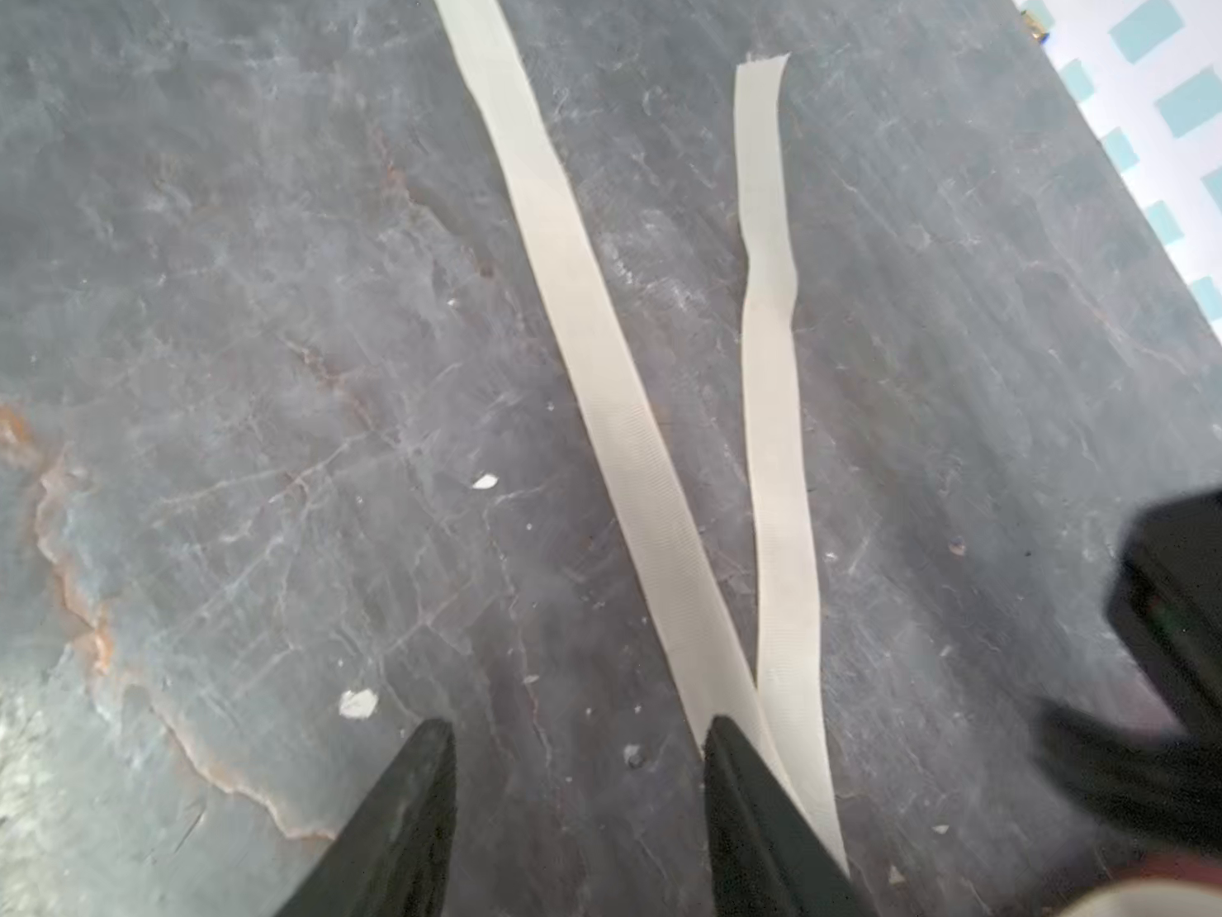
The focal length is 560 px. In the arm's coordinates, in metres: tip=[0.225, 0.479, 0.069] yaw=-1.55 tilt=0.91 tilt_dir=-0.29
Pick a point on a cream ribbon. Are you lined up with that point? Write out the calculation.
Cream ribbon: at (688, 610)
Where the gripper would land, going straight down: (495, 734)
Offset right in the image ≈ 0.059 m
Offset up in the image ≈ 0.030 m
Image right, in the arm's axes = (cos(yaw), sin(yaw)) = (cos(-1.55), sin(-1.55)) = (0.021, -1.000)
Image up, in the arm's axes = (-sin(yaw), cos(yaw)) = (1.000, 0.021)
Move = offset right * image right + offset up * image up = 0.059 * (0.021, -1.000) + 0.030 * (1.000, 0.021) = (0.031, -0.058) m
Goal = tip + move = (0.225, 0.479) + (0.031, -0.058) = (0.256, 0.421) m
Distance to move = sqrt(0.031^2 + (-0.058)^2) = 0.066 m
Lined up (within 0.02 m)? 0.066 >= 0.02, so no
